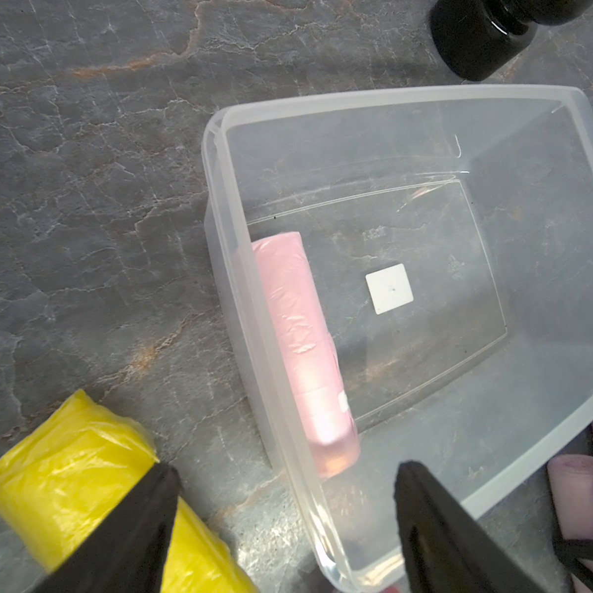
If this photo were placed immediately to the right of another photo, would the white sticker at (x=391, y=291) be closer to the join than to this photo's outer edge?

No.

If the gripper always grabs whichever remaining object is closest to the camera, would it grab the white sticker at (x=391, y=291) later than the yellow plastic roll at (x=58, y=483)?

Yes.

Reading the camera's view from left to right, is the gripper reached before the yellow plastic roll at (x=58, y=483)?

No.

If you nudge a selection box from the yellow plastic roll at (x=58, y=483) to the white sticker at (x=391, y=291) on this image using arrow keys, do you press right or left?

Right.

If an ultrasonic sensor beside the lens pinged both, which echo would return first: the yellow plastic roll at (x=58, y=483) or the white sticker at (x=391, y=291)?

The yellow plastic roll.

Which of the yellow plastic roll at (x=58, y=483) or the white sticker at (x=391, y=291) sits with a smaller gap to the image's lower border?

The yellow plastic roll.

